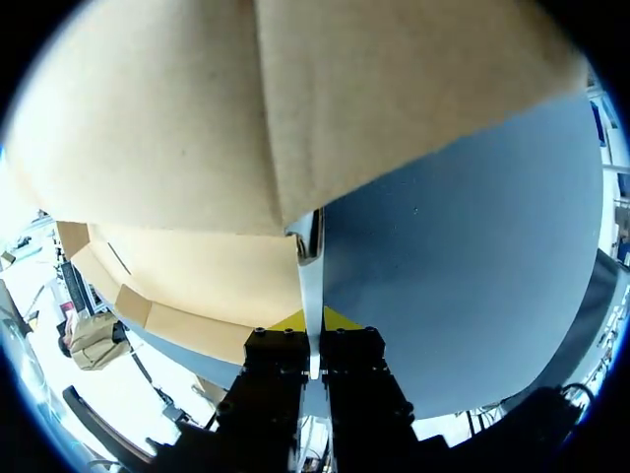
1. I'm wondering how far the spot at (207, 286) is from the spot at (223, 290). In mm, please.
approximately 14 millimeters
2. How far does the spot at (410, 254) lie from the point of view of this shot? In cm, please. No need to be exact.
approximately 14 centimeters
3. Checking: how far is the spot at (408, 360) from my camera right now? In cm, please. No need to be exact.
approximately 17 centimeters
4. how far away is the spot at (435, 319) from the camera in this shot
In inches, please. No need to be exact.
approximately 6 inches
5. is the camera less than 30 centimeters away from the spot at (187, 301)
yes
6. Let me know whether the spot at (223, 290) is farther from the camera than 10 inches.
no
